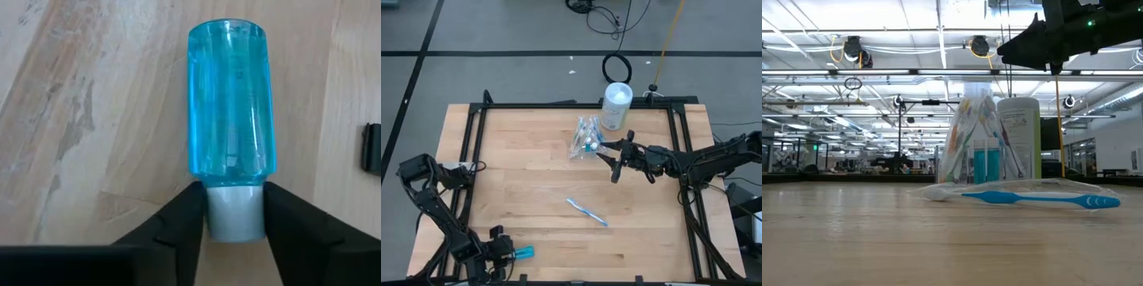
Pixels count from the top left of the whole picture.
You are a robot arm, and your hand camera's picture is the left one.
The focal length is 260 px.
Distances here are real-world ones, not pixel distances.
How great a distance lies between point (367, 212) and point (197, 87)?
0.098 meters

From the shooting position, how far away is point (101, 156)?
104 mm

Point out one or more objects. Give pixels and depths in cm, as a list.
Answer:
- translucent blue toothpaste tube [230, 103]: 9.4 cm

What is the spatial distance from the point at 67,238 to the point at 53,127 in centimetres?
4.3

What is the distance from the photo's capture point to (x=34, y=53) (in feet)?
0.355

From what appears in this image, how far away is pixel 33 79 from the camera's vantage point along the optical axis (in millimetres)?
106

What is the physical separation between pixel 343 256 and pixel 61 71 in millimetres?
114

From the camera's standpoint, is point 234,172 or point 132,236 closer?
point 132,236

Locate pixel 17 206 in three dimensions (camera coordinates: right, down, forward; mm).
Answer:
(-63, 23, 98)

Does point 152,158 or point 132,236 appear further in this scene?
point 152,158

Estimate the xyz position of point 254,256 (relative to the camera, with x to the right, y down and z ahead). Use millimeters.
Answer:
(27, 47, 105)

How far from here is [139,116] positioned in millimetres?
109

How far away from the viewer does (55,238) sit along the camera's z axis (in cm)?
9.7

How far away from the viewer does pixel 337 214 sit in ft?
0.367

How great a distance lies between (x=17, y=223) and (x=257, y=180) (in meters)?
0.088

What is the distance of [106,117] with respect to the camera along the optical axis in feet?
0.352

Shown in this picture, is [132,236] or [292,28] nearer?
[132,236]

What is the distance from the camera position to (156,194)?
0.104 metres
